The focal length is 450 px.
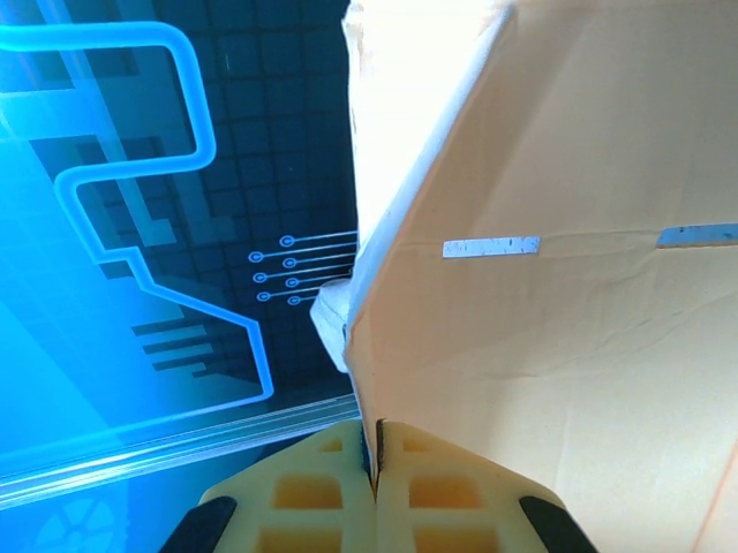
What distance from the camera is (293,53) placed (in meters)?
0.38

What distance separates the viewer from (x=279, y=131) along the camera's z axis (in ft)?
1.42

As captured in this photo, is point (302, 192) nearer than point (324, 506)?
No

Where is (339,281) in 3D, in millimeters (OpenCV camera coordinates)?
(-35, 1, 510)

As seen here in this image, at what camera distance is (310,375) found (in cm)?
77.4

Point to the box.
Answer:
(554, 346)

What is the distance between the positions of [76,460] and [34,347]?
12.16 inches

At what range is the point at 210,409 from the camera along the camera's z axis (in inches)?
30.24

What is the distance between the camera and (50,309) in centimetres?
51.9

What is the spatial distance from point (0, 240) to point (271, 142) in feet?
0.93

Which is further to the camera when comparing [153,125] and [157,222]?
[157,222]

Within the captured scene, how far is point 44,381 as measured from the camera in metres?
0.61

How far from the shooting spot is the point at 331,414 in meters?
0.84

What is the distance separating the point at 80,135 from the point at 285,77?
185 millimetres

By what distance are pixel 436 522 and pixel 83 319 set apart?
605 millimetres

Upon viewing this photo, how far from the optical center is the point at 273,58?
1.255 ft

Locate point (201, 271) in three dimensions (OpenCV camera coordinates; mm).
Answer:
(-202, -12, 537)

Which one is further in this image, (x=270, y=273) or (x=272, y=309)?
(x=272, y=309)
